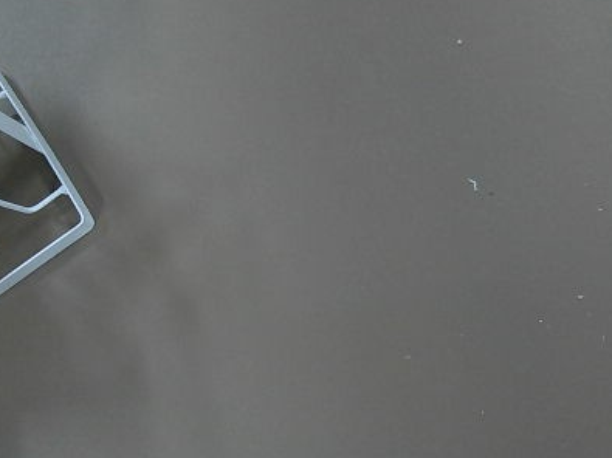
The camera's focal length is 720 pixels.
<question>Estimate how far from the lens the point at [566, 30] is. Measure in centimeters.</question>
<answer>The point at [566, 30] sits about 41.7 cm away.</answer>
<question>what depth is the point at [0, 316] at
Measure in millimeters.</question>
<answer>About 442 mm from the camera.</answer>
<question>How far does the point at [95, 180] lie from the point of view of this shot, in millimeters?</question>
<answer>Roughly 448 mm.</answer>
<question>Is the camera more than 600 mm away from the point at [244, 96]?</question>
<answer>No</answer>
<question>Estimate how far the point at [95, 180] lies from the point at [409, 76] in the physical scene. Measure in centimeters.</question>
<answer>Looks like 20.1 cm.</answer>
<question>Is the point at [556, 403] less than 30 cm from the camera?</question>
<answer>No</answer>
